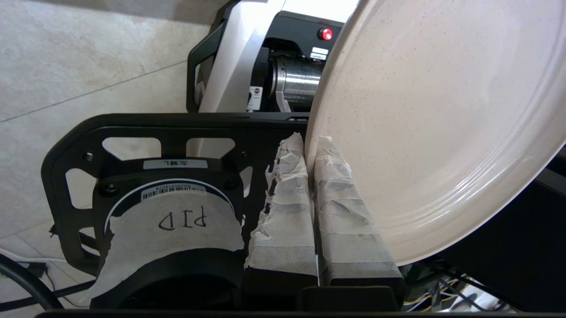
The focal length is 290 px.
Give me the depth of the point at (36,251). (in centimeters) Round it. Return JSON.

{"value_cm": 101}

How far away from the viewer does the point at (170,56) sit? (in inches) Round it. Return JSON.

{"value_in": 32}

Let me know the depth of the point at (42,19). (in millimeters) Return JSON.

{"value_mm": 663}

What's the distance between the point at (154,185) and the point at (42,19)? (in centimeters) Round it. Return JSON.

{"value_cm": 75}

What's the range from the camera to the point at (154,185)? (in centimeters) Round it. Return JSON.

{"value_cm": 20}

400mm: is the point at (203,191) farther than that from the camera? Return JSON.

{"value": false}

